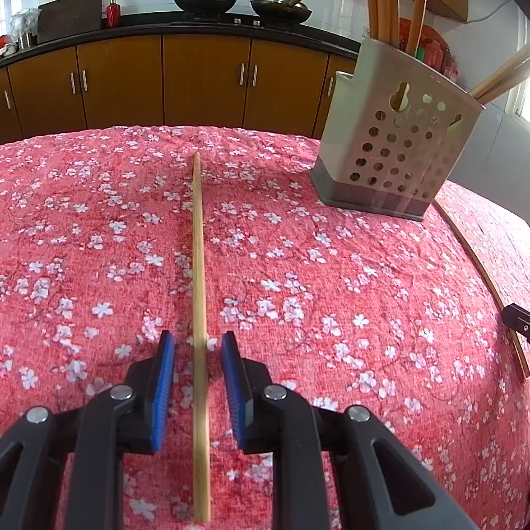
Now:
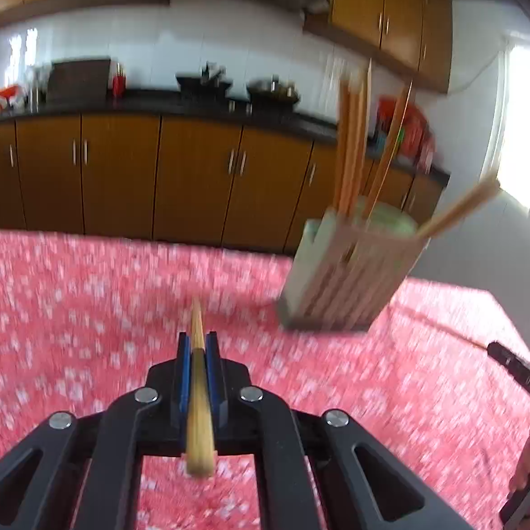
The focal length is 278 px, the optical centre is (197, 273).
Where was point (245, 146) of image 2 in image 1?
[255, 60]
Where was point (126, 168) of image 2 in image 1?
[130, 89]
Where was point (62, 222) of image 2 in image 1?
hidden
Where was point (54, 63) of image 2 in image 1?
[42, 5]
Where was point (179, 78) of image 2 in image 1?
out of view
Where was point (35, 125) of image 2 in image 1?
[29, 64]
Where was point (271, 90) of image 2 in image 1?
[278, 2]
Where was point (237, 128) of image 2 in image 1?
[245, 42]
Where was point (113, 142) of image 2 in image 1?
[113, 66]
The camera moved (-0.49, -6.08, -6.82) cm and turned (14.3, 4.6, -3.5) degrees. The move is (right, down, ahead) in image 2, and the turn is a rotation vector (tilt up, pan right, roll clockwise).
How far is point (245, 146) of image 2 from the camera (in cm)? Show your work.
Match in image 1: (255, 60)
Lens distortion: too large to triangulate
Estimated depth ~ 120.5 cm
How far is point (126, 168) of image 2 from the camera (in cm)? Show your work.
Match in image 1: (130, 89)
Lens distortion: too large to triangulate
Estimated depth ~ 123.2 cm
